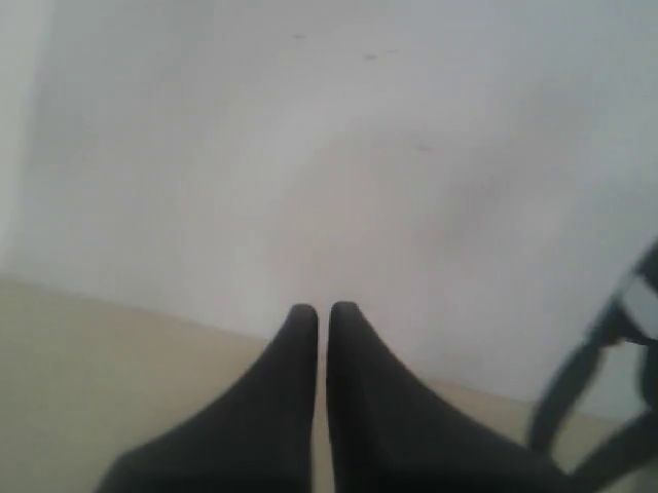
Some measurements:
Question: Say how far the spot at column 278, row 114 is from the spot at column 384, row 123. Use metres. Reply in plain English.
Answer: My estimate is 0.13 meters.

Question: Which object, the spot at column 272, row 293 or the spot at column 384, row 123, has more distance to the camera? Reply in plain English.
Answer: The spot at column 272, row 293, I'd say.

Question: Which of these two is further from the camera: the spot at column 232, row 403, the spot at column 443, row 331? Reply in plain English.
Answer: The spot at column 443, row 331, by depth.

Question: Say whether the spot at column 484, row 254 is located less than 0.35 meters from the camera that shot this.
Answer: No.

